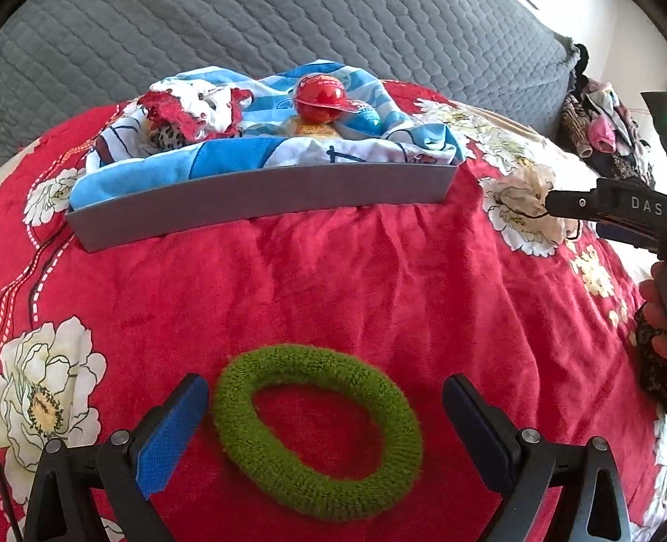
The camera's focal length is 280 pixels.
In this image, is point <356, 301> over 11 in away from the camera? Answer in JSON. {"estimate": false}
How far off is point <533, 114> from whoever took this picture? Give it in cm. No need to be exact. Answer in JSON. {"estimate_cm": 81}
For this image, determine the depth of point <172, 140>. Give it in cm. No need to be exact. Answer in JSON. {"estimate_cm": 18}
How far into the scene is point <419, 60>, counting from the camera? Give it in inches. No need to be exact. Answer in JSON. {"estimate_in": 23}
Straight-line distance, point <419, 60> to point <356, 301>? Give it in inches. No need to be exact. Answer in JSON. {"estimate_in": 30}
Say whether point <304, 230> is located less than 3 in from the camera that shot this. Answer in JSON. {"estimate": false}
